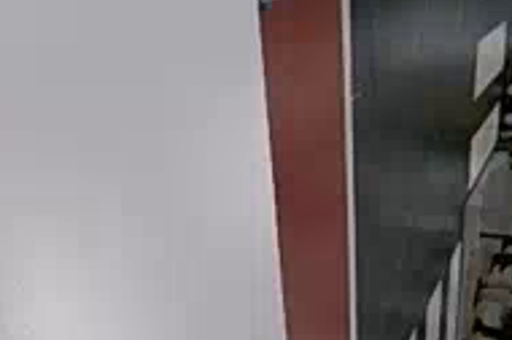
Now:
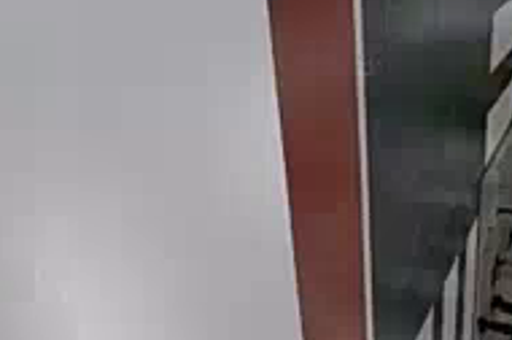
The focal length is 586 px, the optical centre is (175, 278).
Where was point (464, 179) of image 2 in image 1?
[448, 203]
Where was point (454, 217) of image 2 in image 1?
[437, 240]
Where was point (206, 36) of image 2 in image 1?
[198, 54]
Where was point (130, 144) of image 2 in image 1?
[120, 159]
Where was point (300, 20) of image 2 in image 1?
[290, 42]
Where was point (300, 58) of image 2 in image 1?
[289, 79]
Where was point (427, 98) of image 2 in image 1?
[412, 123]
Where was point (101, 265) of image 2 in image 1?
[86, 281]
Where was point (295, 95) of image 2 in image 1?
[283, 116]
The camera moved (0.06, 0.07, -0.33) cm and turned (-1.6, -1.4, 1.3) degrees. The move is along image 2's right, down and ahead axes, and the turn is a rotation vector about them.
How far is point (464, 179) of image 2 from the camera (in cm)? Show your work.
In image 1: (448, 203)
Lens distortion: small
Without the rotation = (448, 203) rotated by (1.6, 1.4, -1.3) degrees = (465, 179)
Parallax in x = 465 - 464 = 1 px, too small to triangulate
Estimated depth ~ 477.0 cm
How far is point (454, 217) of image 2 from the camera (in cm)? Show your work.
In image 1: (437, 240)
Lens distortion: small
Without the rotation = (437, 240) rotated by (1.6, 1.4, -1.3) degrees = (454, 217)
Parallax in x = 454 - 454 = 0 px, too small to triangulate
Estimated depth ~ 462.3 cm
